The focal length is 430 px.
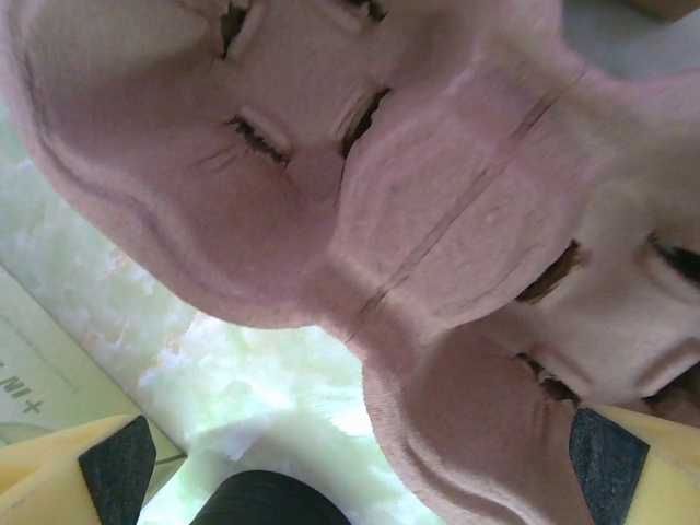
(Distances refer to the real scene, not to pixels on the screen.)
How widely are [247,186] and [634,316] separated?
107 mm

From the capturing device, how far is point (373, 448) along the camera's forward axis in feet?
0.62

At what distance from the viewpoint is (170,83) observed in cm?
10.9

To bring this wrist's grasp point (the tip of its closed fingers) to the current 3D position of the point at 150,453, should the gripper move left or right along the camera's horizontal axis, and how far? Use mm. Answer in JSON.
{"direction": "left", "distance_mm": 47}

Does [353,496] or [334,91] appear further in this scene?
[353,496]

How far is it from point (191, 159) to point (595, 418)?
0.359 ft

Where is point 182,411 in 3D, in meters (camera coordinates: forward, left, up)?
(0.219, 0.089, -0.077)

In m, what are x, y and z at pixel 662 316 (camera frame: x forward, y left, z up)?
(0.107, -0.079, -0.014)

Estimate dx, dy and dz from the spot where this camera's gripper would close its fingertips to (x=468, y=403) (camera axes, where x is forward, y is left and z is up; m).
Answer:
(0.011, -0.027, 0.002)

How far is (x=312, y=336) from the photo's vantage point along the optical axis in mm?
182

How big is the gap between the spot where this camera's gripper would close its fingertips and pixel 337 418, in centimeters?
10.3

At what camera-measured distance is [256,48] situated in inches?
4.63

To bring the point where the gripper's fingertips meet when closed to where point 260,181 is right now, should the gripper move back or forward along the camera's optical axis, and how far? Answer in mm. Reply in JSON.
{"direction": "forward", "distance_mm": 27}

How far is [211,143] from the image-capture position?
115mm

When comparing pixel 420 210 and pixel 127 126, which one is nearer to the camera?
pixel 420 210

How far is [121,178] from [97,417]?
0.554ft

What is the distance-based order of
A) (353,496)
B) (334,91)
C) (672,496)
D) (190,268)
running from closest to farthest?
(672,496), (190,268), (334,91), (353,496)

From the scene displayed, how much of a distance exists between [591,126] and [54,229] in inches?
9.22

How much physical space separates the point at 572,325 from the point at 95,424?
0.381 feet

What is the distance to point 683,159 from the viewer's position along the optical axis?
0.07 m

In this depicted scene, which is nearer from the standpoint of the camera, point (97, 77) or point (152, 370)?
point (97, 77)

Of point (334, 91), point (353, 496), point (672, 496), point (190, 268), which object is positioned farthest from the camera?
point (353, 496)

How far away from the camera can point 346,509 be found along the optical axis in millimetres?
205

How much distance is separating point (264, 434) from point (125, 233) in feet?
0.47

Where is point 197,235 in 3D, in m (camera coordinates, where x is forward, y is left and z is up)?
(0.097, 0.036, 0.006)

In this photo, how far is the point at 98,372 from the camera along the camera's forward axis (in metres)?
0.23

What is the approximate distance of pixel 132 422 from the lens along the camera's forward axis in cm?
8.7
